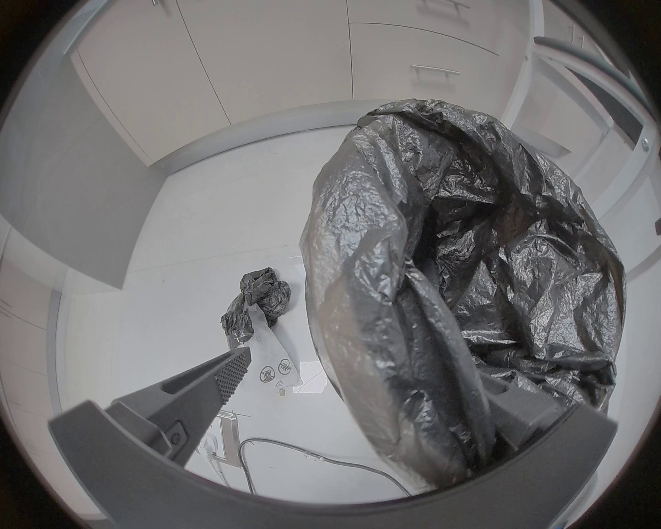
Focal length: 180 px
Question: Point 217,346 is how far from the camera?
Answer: 28.3 cm.

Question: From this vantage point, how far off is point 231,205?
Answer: 42.5 cm.

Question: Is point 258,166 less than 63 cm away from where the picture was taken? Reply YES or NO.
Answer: YES.

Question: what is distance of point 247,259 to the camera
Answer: 35.4 cm.

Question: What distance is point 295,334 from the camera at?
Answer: 28.7 cm.

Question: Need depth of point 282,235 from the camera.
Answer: 37.0 cm.

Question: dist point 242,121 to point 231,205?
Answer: 28.9 cm.

